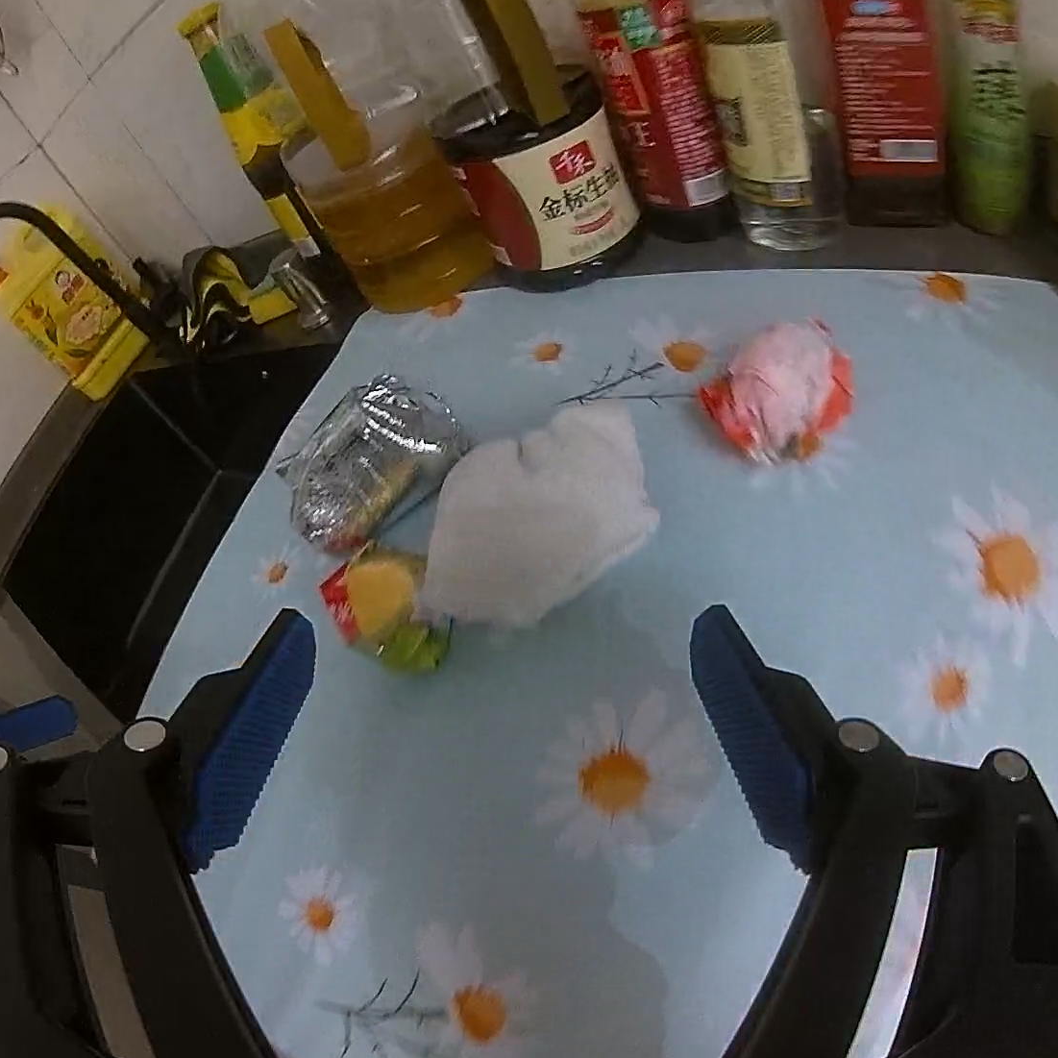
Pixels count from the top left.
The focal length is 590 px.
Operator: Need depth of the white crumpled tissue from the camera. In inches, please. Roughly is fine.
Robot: 8
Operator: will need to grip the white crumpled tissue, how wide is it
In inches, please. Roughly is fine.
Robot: 4
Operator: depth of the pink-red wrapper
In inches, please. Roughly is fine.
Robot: 8
